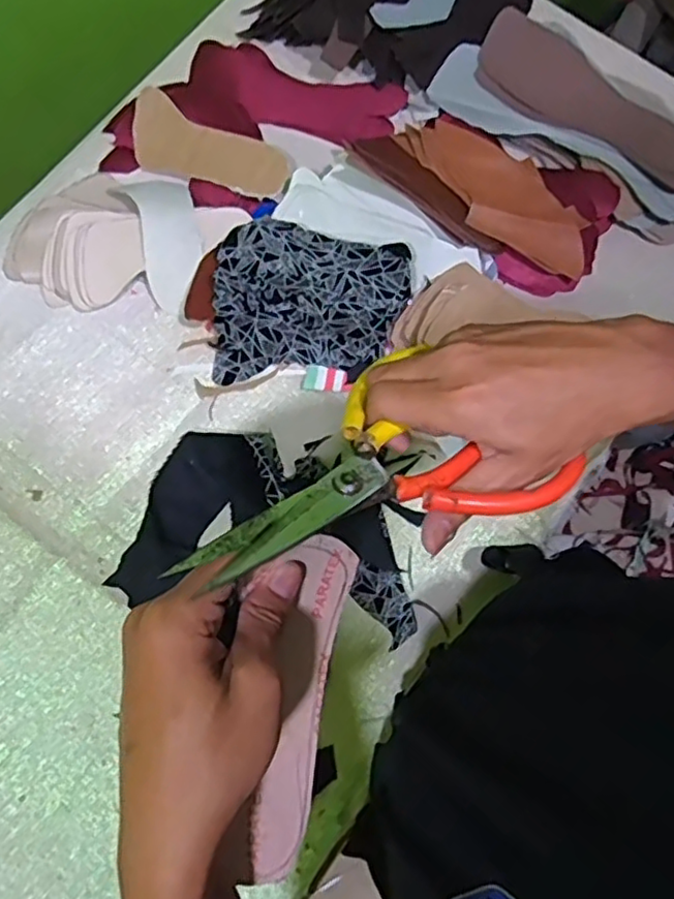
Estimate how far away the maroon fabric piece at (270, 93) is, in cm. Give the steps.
Edges: (188, 77), (393, 128)
True size ≈ 22.1 cm
Apparent size = √((393 − 188)² + (128 − 77)²) = 211 px
Focal length ≈ 670 px
Distance from the camera = focal length × true size ÷ apparent size = 670 × 22.1 ÷ 211 = 70.2 cm
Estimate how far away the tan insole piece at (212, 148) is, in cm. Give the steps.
Edges: (132, 120), (280, 194)
True size ≈ 16.3 cm
Apparent size = √((280 − 132)² + (194 − 120)²) = 165 px
Distance from the camera = focal length × true size ÷ apparent size = 670 × 16.3 ÷ 165 = 66.2 cm
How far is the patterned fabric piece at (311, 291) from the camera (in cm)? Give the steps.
Edges: (212, 298), (411, 298)
True size ≈ 18.2 cm
Apparent size = 411 − 212 = 199 px
Distance from the camera = focal length × true size ÷ apparent size = 670 × 18.2 ÷ 199 = 61.3 cm
